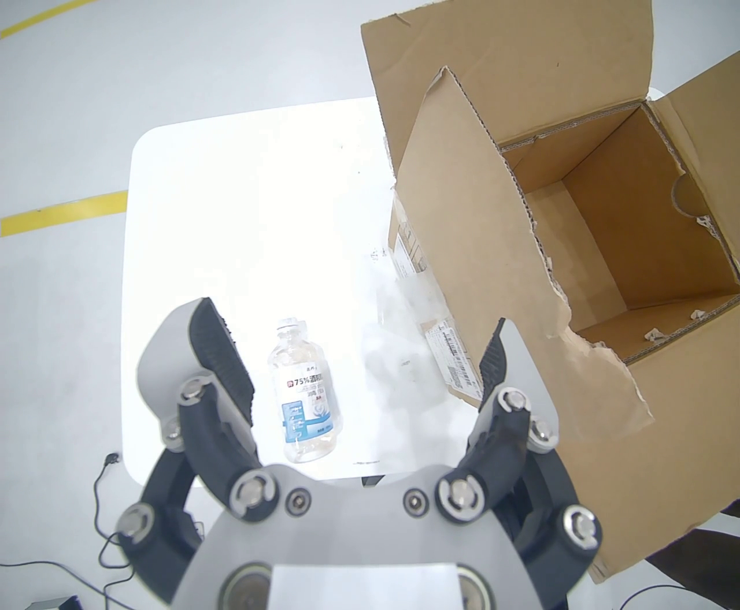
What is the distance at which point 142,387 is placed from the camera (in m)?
0.084

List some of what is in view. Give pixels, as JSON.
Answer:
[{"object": "clear bottle", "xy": [302, 399]}]

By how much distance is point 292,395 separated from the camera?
1.095ft

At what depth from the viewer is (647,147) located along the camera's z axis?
293 millimetres

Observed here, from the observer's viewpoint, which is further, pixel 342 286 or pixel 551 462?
pixel 342 286

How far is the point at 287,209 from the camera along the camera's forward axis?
0.441 meters

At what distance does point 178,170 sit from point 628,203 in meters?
0.683

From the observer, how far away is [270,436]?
0.389 metres

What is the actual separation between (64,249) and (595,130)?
1770 mm

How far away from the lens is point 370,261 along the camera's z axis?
16.68 inches

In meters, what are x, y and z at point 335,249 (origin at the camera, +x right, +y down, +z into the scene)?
(-0.038, -0.094, 0.429)

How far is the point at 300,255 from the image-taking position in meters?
0.429

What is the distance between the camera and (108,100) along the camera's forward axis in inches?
48.47

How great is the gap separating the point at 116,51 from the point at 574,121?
2165 millimetres

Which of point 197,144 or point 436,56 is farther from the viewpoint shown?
point 197,144

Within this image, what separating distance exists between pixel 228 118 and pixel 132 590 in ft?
5.130

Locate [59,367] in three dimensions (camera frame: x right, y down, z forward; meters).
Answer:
(-1.216, 0.235, 1.032)

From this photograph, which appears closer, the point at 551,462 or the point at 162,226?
the point at 551,462
